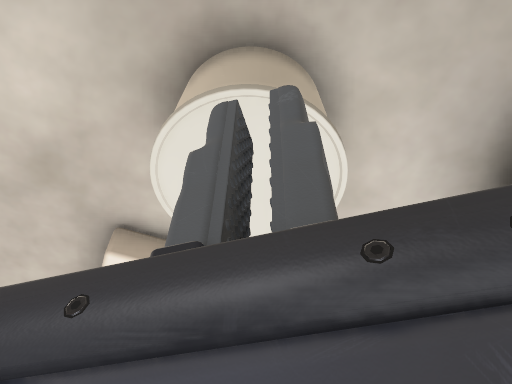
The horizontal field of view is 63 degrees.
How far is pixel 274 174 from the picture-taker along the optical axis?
10.6 centimetres

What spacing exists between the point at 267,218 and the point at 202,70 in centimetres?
15.2

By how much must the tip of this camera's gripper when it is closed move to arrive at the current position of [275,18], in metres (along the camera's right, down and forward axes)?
(0.016, -0.135, 0.236)

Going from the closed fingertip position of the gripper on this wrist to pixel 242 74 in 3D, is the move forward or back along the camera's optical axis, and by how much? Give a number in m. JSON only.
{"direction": "forward", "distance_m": 0.188}

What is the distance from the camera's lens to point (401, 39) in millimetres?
401

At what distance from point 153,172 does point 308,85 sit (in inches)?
6.25

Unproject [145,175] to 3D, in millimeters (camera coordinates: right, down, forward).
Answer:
(-134, -20, 506)

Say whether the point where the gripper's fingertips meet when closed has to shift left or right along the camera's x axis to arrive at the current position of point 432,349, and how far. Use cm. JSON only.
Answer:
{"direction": "right", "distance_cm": 1.8}

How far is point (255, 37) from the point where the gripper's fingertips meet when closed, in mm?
276

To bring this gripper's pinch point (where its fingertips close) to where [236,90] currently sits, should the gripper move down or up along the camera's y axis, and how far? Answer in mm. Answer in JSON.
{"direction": "up", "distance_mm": 48}

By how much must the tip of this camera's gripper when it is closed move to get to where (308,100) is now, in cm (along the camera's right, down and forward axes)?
(4.1, -4.7, 18.5)

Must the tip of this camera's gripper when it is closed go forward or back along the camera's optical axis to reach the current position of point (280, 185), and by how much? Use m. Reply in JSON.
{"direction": "back", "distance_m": 0.052}

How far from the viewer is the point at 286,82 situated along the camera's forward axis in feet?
1.13

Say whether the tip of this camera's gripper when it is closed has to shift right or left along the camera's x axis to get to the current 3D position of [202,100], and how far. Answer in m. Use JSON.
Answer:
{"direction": "left", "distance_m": 0.042}

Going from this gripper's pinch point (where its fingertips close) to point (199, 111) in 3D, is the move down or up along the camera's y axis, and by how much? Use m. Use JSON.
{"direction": "up", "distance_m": 0.035}

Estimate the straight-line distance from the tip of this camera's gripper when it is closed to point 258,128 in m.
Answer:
0.18

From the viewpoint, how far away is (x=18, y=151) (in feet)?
1.59

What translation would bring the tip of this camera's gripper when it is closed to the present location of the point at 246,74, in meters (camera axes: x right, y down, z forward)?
(-0.010, -0.069, 0.187)

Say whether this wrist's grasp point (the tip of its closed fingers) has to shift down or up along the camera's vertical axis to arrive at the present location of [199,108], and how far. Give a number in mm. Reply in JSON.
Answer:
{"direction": "up", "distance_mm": 36}

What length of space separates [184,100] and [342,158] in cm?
14.1
